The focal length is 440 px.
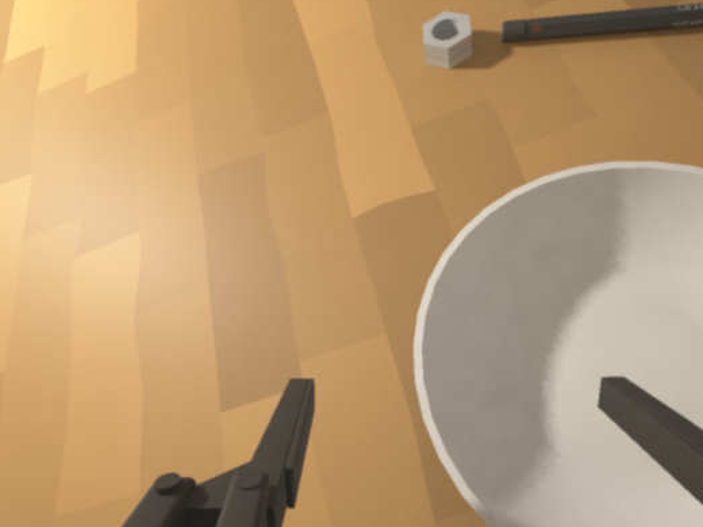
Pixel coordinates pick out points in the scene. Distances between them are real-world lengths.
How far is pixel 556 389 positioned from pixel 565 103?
5.67 inches

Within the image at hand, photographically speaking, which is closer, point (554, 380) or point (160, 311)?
point (554, 380)

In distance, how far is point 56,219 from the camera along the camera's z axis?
0.291 m

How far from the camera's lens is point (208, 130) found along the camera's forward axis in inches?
11.27

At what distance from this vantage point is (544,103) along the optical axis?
0.739 ft

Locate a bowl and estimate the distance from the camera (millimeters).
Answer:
(645, 314), 167 millimeters

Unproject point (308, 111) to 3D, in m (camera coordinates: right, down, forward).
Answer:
(-0.025, -0.091, 0.269)

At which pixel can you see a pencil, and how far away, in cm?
(637, 20), 22.0 cm

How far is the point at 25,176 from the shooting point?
319mm

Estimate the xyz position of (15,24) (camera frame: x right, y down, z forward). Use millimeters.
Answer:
(-301, -213, 415)

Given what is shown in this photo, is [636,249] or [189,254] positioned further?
[189,254]

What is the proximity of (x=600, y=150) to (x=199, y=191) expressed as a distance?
21.6 cm

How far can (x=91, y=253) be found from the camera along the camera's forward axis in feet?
0.884

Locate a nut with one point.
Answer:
(445,30)

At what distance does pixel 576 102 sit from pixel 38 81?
15.51 inches

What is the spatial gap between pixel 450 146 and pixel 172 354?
17.8cm

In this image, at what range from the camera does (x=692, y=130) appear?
0.197 metres

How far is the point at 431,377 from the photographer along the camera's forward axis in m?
0.157

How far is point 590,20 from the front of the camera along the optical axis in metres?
0.226

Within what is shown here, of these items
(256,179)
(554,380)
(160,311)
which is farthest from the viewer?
(256,179)
